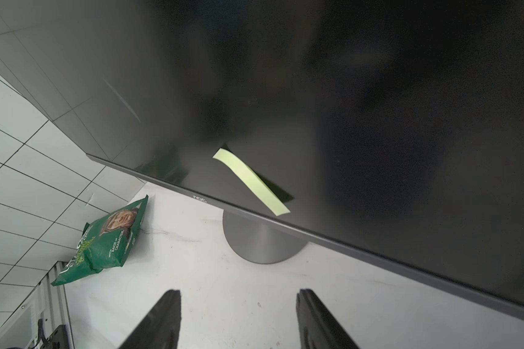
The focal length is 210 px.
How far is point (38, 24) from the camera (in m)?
0.167
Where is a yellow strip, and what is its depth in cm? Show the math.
Pixel: (223, 155)
Edges: (218, 150), (286, 213)
Size in pixels = sqrt((286 - 218)^2 + (213 - 150)^2) = 93 px
True size: about 7.9 cm
Distance from the camera = focal length * true size / size in pixels = 210 * 7.9 / 93 = 17.8 cm
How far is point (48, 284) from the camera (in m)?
0.611
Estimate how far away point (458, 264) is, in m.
0.128
